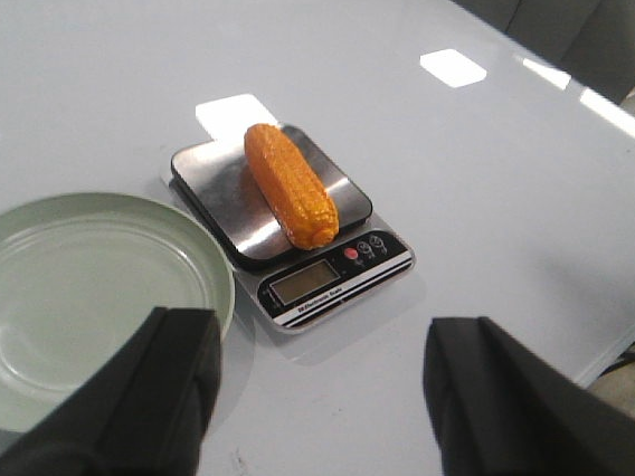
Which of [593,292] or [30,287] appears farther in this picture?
[593,292]

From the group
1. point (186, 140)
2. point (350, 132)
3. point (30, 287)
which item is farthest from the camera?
point (350, 132)

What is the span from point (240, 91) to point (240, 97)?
1.3cm

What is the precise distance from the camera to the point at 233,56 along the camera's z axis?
2.238 feet

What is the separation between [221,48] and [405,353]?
18.15 inches

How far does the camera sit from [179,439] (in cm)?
8.2

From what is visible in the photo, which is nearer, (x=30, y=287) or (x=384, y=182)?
(x=30, y=287)

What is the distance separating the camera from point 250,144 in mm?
456

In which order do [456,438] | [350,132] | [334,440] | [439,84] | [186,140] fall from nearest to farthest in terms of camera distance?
[456,438] → [334,440] → [186,140] → [350,132] → [439,84]

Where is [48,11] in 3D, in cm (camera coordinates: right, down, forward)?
(-32.6, -27.5, 67.0)

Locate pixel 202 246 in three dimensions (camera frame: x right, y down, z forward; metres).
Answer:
(-0.089, 0.006, 0.430)

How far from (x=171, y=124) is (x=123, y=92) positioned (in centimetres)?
7.4

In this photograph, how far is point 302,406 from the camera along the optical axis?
381 mm

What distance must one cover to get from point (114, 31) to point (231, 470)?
0.545 meters

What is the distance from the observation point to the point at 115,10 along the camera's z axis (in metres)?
0.701

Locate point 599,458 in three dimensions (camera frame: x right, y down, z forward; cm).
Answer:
(3.4, 2.7, 6.8)

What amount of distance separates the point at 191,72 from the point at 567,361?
0.497 meters

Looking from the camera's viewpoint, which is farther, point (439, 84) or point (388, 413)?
point (439, 84)

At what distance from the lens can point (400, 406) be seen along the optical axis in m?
0.395

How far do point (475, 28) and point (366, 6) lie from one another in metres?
0.181

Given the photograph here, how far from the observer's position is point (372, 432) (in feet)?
1.240

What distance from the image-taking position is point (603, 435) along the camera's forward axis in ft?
0.235

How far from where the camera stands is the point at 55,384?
352mm
